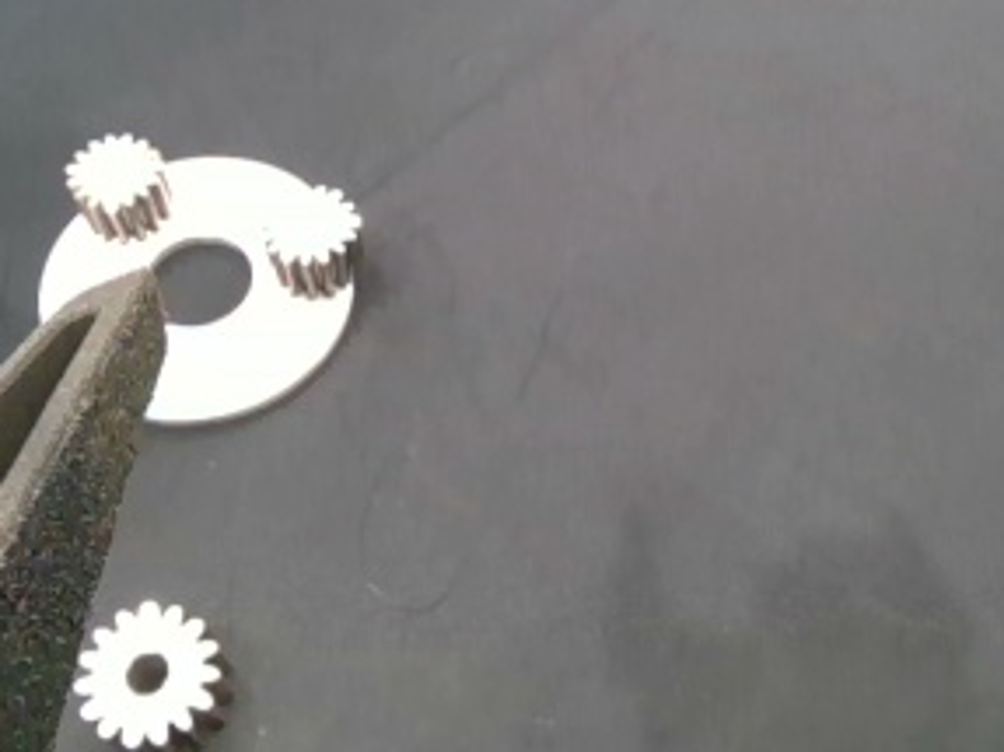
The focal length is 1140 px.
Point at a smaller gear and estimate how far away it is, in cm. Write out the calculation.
Pixel: (113, 176)
Edges: (99, 141), (146, 235)
Size in pixels = √((146 - 99)² + (235 - 141)²) = 105 px
Physical size ≈ 4.7 cm
Depth = focal length × physical size / size in pixels = 1140 × 4.7 / 105 = 51.0 cm
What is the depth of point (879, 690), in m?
0.43
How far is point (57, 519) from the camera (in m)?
0.10
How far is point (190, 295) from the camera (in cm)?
51.3
